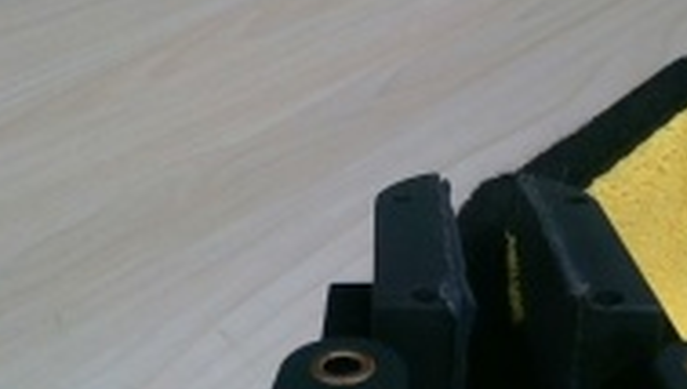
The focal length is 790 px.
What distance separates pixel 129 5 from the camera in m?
0.381

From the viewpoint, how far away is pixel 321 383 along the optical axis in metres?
0.070

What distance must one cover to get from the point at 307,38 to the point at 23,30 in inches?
4.96

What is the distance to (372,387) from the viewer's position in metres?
0.069

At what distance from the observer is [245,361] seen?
24.9 centimetres

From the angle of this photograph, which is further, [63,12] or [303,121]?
[63,12]

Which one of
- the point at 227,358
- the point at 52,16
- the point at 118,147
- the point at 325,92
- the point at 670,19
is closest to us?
the point at 227,358

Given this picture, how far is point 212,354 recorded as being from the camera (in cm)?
25.0

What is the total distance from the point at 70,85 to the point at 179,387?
155mm

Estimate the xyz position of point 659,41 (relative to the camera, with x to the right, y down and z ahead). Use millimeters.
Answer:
(161, -78, 387)

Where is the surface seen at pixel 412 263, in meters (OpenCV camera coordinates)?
(0.008, 0.008, 0.087)

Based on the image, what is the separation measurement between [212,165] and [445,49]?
0.427 ft

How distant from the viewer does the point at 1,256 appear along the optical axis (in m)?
0.273

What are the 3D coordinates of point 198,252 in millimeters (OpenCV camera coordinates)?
(-50, 20, 278)

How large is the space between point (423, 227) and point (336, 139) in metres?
0.230

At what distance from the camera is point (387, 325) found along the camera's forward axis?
0.080 m

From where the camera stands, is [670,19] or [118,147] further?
[670,19]

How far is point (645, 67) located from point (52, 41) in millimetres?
275

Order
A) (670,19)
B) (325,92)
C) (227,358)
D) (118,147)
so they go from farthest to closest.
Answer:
(670,19) → (325,92) → (118,147) → (227,358)

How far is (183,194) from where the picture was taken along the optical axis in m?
0.297

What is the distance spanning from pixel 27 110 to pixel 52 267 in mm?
84

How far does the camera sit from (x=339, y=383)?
0.070 m

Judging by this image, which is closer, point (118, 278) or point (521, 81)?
point (118, 278)
